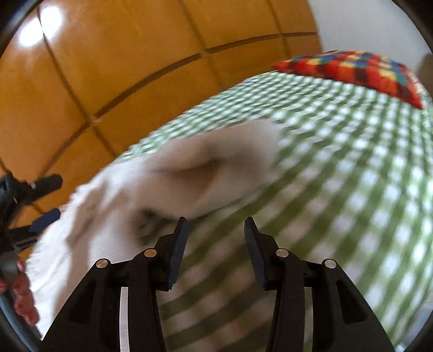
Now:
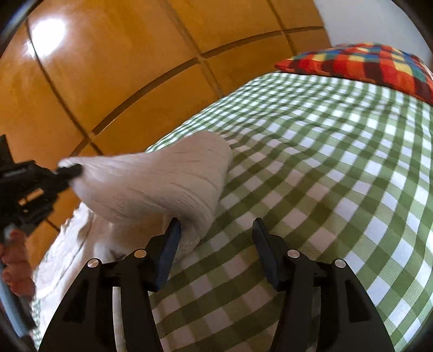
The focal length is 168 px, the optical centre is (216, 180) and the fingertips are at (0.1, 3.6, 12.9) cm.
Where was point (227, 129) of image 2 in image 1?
[235, 116]
